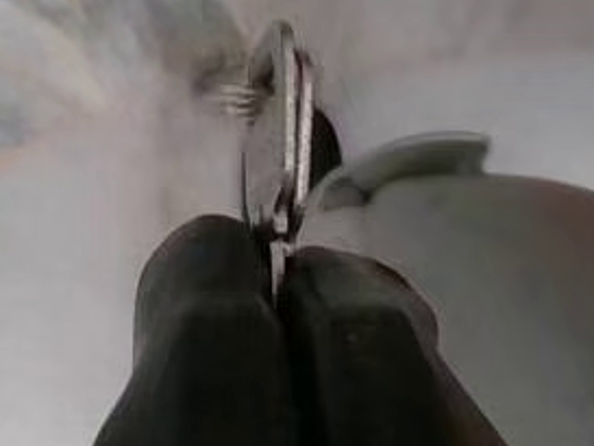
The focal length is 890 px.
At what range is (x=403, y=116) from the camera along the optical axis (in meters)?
0.63

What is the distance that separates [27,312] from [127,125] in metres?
0.15

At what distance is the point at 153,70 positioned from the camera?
61.1cm

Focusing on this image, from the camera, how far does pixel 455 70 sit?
2.075ft

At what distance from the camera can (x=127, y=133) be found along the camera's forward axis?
0.61 meters

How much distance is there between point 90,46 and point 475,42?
0.27 metres

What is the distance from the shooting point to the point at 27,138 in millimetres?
607

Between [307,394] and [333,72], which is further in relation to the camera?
[333,72]

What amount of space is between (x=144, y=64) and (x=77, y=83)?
49 mm

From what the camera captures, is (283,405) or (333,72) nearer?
(283,405)

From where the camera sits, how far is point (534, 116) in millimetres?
642

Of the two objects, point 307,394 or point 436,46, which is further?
point 436,46

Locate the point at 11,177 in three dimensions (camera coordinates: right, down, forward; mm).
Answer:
(-203, -32, 609)

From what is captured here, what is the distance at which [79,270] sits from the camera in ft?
2.03

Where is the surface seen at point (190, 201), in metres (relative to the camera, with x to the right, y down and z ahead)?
(-0.077, -0.015, 0.622)

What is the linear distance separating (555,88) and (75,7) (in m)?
0.34

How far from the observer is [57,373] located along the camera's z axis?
625mm
